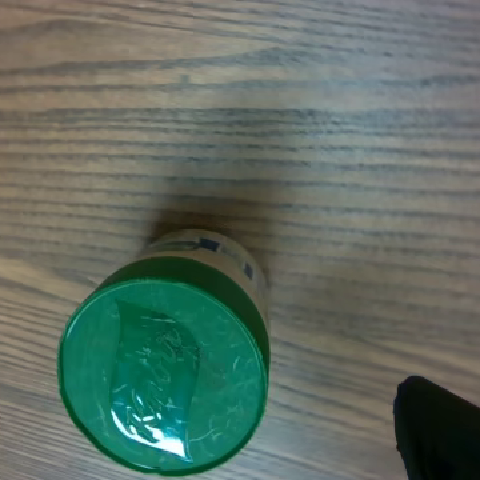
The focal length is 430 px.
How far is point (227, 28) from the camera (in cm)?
18.7
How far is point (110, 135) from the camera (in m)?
0.204
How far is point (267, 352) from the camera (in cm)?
13.0
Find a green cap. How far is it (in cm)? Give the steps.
Position in the image: (164, 347)
Opposite edges: (59, 359), (266, 371)
Size in the image = sqrt((266 - 59)^2 + (371 - 359)^2) = 207 px
True size ≈ 6.2 cm
Depth = focal length * true size / size in the image = 430 * 6.2 / 207 = 12.9 cm
